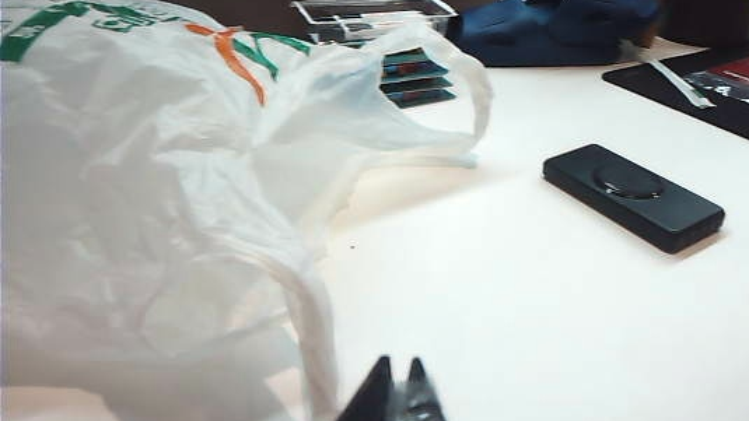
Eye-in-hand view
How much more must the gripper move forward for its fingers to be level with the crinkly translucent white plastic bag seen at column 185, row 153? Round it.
Looks like 8 inches.
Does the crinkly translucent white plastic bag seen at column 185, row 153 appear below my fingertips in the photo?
No.
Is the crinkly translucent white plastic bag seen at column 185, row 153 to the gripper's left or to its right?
For the crinkly translucent white plastic bag seen at column 185, row 153, it's left.
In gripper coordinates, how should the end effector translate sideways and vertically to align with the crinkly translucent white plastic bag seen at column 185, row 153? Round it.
To line the gripper up with the crinkly translucent white plastic bag seen at column 185, row 153 in its own frame, it should move 5 inches to the left and 3 inches down.
